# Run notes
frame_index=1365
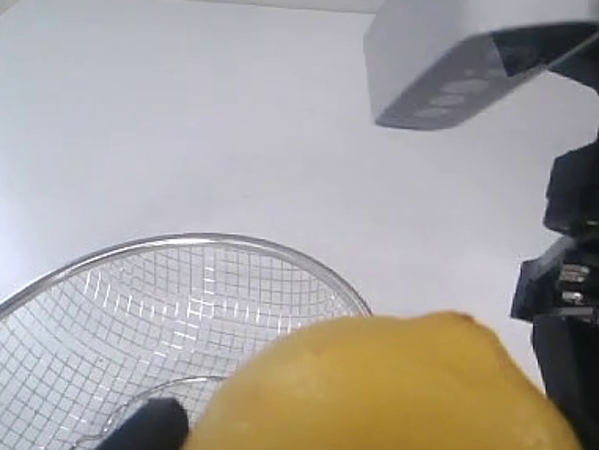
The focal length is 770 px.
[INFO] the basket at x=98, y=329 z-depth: 37.2 cm.
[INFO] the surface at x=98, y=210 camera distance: 52.5 cm.
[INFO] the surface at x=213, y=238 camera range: 36.4 cm.
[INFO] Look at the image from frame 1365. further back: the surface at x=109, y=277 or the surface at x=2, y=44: The surface at x=2, y=44.
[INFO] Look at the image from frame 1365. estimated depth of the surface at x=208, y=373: 37.3 cm.
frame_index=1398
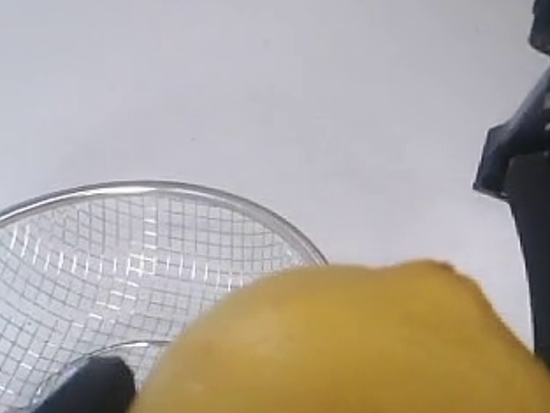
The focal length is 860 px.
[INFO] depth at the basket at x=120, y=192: 36.4 cm.
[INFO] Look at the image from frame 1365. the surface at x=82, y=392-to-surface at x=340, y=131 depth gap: 20.6 cm.
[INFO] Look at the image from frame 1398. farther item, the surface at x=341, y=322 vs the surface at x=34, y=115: The surface at x=34, y=115.
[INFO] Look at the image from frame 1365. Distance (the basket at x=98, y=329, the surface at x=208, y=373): 5.5 cm.
